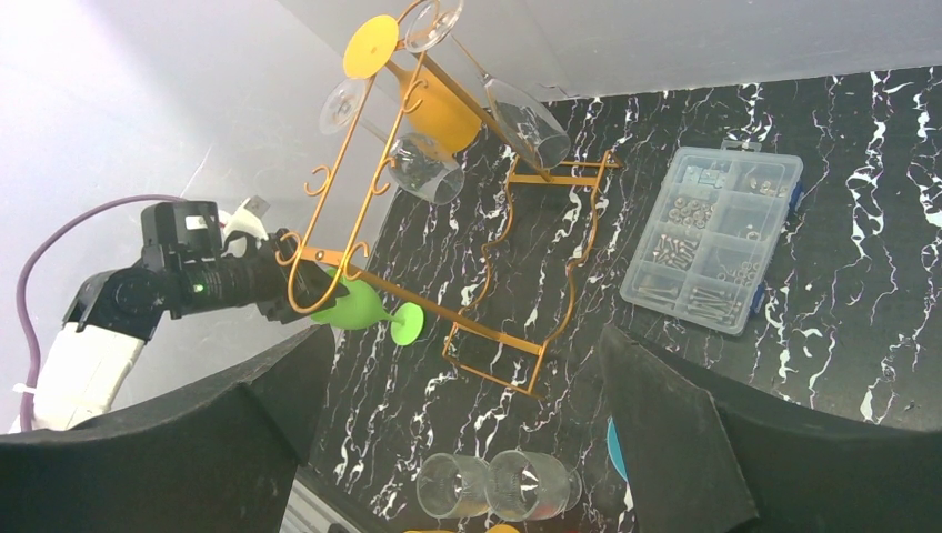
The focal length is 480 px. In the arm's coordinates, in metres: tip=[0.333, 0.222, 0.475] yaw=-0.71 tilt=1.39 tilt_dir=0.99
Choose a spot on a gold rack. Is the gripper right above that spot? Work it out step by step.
Gold rack: pixel (331, 258)
Going straight down, the gripper lands at: (727, 457)
Offset right in the image ≈ -0.225 m
Offset up in the image ≈ 0.152 m
Image right, in the arm's axes = (cos(yaw), sin(yaw)) = (cos(-0.71), sin(-0.71)) = (0.758, -0.652)
Image up, in the arm's axes = (-sin(yaw), cos(yaw)) = (0.652, 0.758)
Move = offset right * image right + offset up * image up = -0.225 * (0.758, -0.652) + 0.152 * (0.652, 0.758) = (-0.071, 0.262) m
Goal = tip + move = (0.333, 0.222) + (-0.071, 0.262) = (0.262, 0.484) m
Distance to move = sqrt((-0.071)^2 + 0.262^2) = 0.271 m
Lined up (within 0.02 m)? 0.271 >= 0.02, so no
